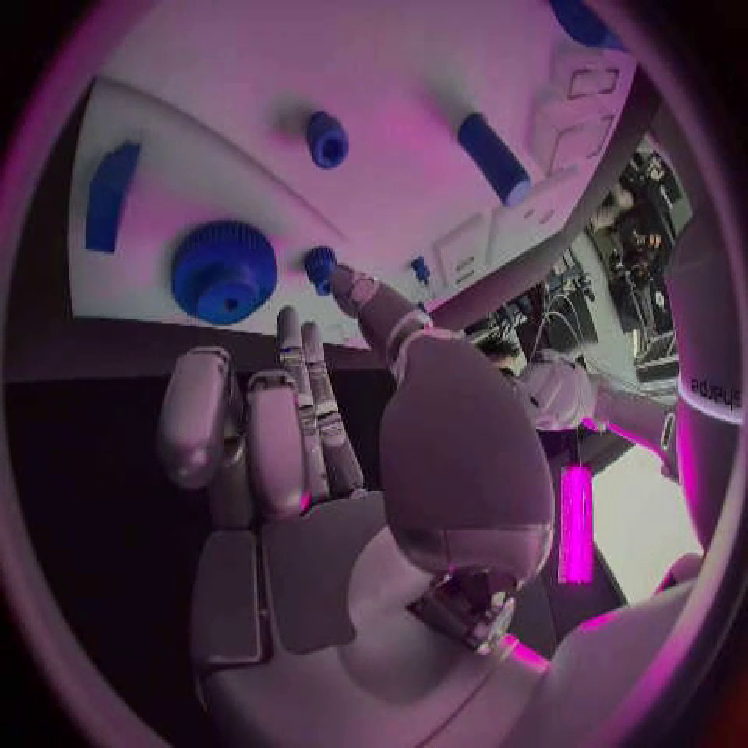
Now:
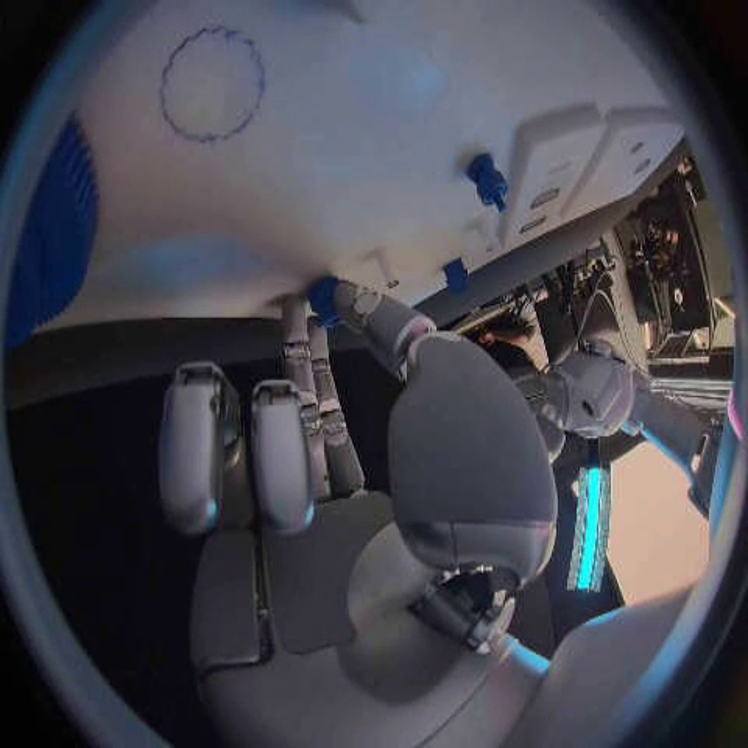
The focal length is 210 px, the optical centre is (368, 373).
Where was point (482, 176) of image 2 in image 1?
[417, 267]
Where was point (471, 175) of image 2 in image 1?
[413, 265]
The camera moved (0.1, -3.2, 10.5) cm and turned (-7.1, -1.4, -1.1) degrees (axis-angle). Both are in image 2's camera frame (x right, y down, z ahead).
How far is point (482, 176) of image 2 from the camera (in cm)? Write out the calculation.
Match in image 1: (417, 267)
Lens distortion: too large to triangulate
Depth ≈ 7.2 cm
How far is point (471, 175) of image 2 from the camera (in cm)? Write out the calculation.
Match in image 1: (413, 265)
Lens distortion: too large to triangulate
Depth ≈ 7.7 cm
